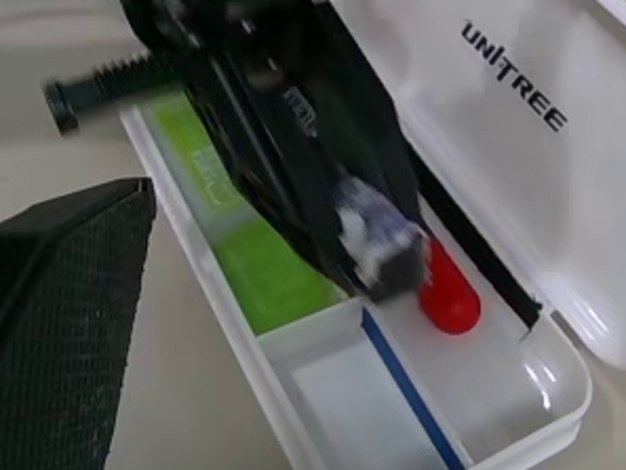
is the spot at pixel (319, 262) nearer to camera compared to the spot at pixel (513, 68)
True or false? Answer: true
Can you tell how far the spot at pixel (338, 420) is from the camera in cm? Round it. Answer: approx. 24 centimetres
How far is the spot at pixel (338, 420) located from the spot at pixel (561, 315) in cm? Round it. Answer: approx. 8 centimetres
